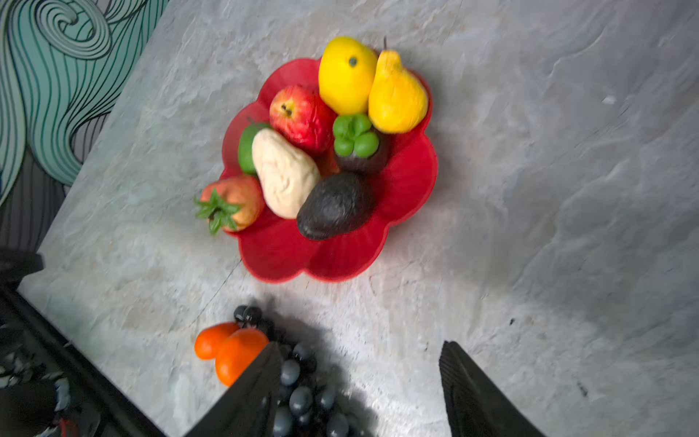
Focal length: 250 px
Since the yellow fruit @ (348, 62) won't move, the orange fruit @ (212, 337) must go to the right in the image to meet it.
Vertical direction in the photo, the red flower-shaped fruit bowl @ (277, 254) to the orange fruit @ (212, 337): down.
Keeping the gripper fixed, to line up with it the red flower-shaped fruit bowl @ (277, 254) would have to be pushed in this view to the right.
